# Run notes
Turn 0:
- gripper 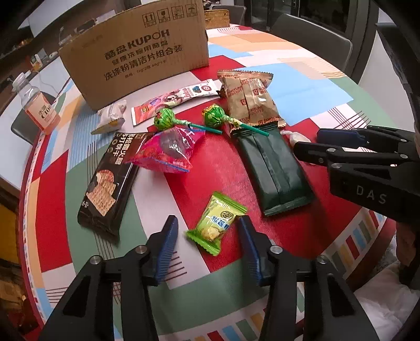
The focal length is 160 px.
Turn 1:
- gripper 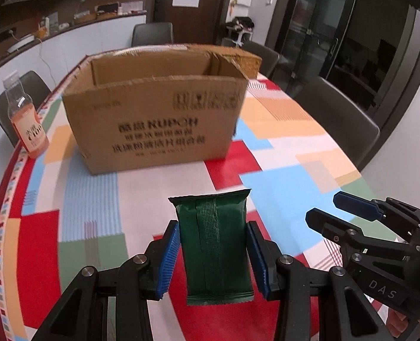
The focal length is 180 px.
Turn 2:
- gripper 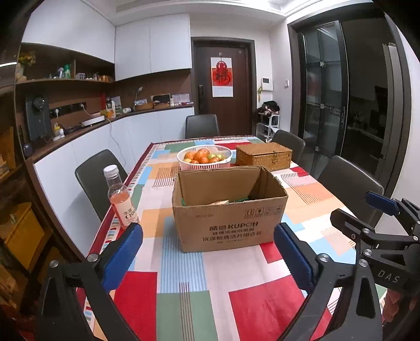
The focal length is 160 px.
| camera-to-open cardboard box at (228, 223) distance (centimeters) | 31 |
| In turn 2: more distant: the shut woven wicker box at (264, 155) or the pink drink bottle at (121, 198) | shut woven wicker box |
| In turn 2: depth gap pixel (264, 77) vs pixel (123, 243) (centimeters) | 196 |
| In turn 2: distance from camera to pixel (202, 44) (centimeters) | 181 |
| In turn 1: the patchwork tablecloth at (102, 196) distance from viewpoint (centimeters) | 24 |
